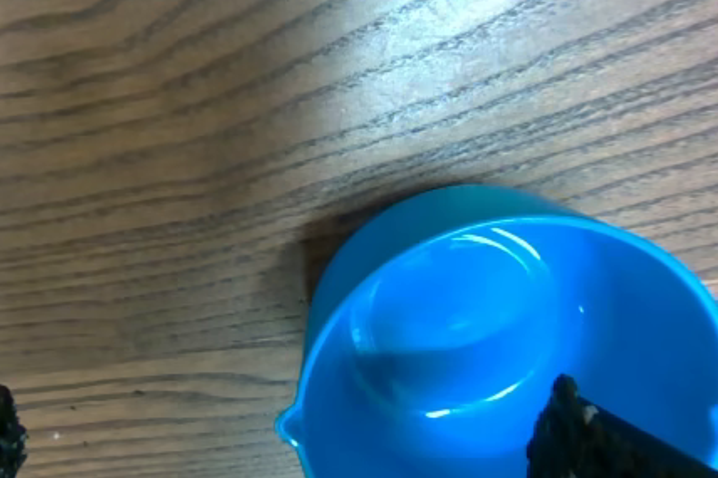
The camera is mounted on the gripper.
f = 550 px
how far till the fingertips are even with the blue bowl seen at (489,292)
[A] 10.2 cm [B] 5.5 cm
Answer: [B] 5.5 cm
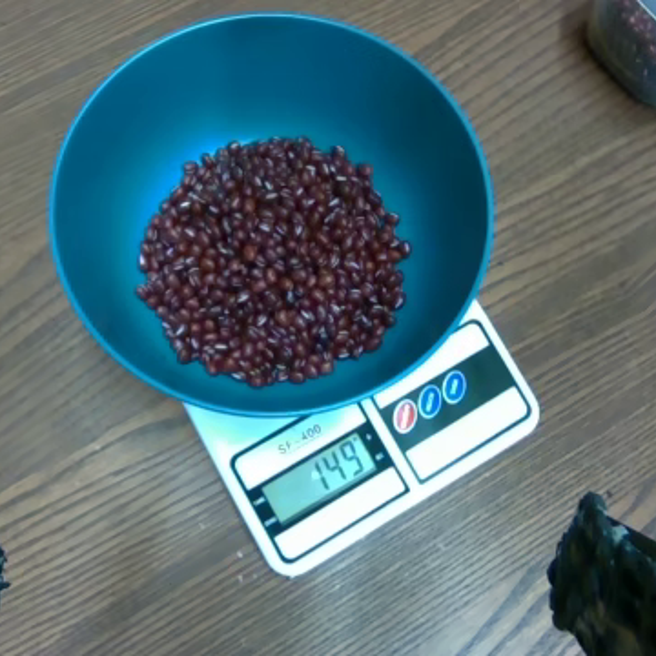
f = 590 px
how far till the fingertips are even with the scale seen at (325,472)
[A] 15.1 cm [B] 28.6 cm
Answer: [A] 15.1 cm
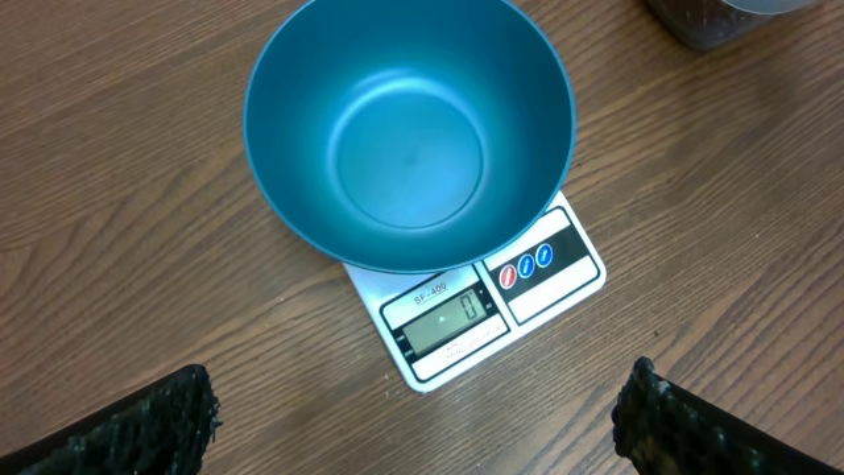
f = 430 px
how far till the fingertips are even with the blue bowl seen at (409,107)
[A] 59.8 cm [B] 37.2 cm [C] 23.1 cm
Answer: [C] 23.1 cm
